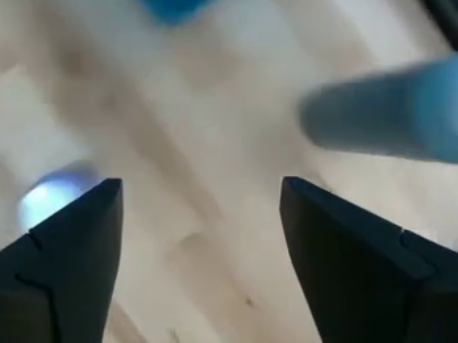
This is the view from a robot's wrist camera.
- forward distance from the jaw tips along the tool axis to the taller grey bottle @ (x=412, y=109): 8 cm
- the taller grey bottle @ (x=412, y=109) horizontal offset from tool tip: right 10 cm
